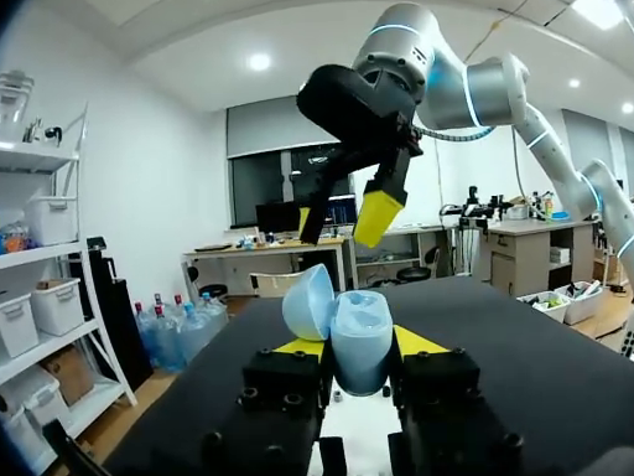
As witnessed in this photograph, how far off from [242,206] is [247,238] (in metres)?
0.830

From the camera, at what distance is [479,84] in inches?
9.82

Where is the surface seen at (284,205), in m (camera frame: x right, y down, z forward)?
(-0.359, -0.351, 2.801)

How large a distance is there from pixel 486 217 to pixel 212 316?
222.7 centimetres

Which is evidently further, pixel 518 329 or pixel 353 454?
pixel 518 329

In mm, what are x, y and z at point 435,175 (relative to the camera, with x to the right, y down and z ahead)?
(1358, -731, 2744)

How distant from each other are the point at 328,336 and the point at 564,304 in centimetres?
189.2

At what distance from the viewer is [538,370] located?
0.220 m

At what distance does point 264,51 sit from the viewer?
1.843 m

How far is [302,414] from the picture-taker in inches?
2.59

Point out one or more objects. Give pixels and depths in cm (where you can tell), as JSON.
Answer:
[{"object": "case", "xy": [358, 336], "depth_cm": 9.6}, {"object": "lid", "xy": [311, 301]}]

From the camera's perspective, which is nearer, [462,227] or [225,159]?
[462,227]

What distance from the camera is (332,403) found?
0.274 meters

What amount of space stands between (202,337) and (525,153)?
3.955m

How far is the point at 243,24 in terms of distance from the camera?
4.610ft

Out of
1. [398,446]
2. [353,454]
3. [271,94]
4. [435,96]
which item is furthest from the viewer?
[271,94]

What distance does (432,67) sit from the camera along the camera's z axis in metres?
0.275

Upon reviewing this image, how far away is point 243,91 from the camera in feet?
8.461
